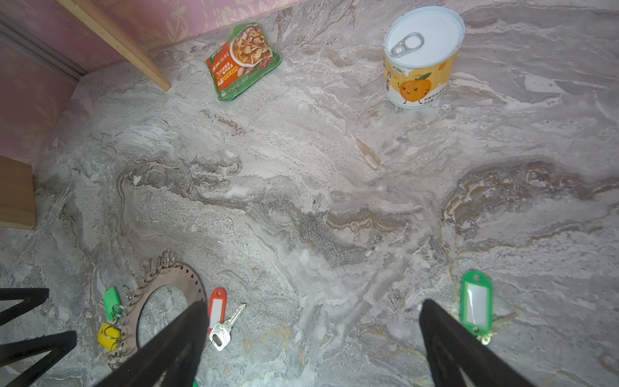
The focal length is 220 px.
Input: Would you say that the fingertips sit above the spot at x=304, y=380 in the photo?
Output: yes
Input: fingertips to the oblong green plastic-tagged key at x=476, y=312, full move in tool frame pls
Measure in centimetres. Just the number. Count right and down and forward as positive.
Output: (14.4, 8.6, 5.9)
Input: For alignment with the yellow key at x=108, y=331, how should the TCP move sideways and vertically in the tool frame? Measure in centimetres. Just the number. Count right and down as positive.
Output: (-28.4, 21.8)
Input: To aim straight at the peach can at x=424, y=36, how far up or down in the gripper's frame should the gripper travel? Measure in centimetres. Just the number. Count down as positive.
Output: -11.8
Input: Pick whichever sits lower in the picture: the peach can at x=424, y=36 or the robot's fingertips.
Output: the robot's fingertips
